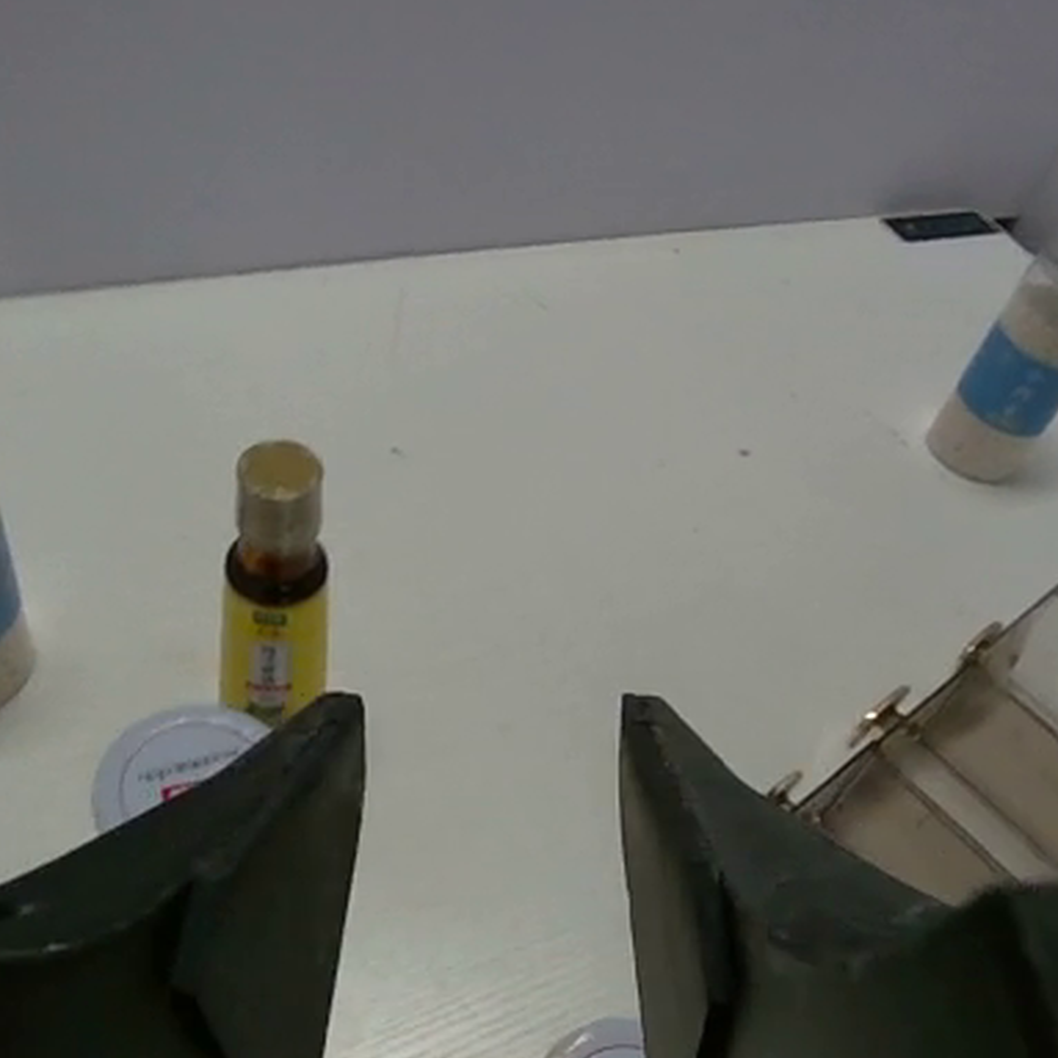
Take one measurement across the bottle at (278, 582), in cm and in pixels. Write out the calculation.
Real size: about 3.3 cm
Edge pixels: (227, 580), (323, 585)
Size in pixels = sqrt((323 - 227)^2 + (585 - 580)^2) = 96 px
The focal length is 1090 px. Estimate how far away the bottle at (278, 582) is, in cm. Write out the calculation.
Depth = focal length * real size / size in pixels = 1090 * 3.3 / 96 = 37.5 cm
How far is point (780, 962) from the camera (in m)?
0.056
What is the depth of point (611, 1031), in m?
0.313
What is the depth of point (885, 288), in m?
0.789
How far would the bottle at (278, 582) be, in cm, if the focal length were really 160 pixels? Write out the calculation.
Depth = focal length * real size / size in pixels = 160 * 3.3 / 96 = 5.5 cm
